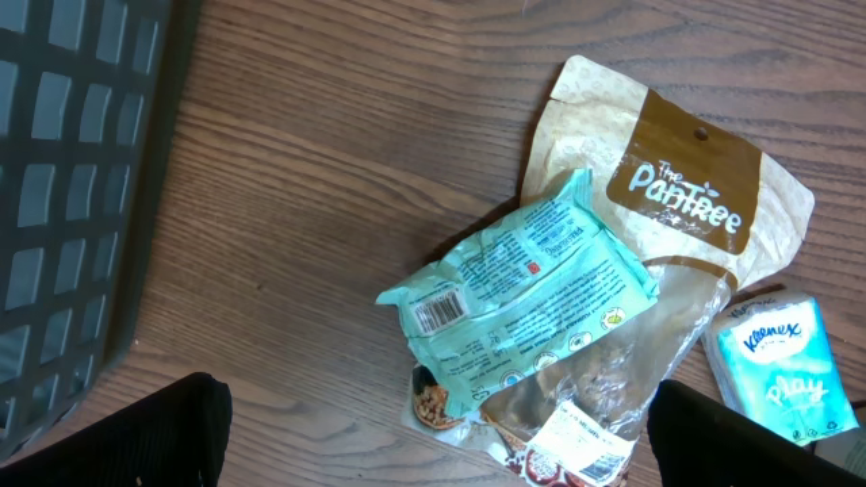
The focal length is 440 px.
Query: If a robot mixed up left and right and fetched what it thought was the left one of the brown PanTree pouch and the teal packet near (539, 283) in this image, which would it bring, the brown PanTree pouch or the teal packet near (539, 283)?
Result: The brown PanTree pouch
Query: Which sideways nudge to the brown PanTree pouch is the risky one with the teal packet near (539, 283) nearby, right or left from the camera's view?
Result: Left
